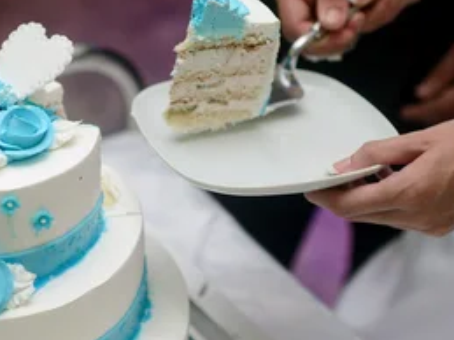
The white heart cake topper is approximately 0.2 feet in width.
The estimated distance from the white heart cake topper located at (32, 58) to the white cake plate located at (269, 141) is 0.6 feet.
